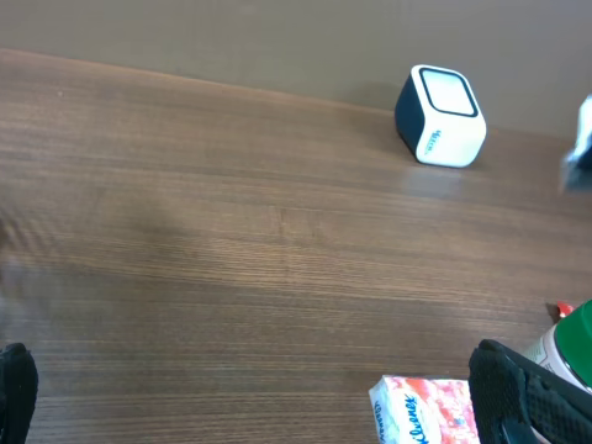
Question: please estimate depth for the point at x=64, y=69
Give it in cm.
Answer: The point at x=64, y=69 sits about 50.0 cm away.

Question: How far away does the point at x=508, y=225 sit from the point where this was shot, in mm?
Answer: Roughly 473 mm.

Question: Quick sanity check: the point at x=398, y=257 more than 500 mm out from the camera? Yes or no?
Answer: No.

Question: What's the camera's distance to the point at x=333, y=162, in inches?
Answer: Depth: 19.1 in.

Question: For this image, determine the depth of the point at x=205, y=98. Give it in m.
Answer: 0.531 m, roughly.

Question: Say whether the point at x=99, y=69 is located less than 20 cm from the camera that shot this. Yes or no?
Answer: No.

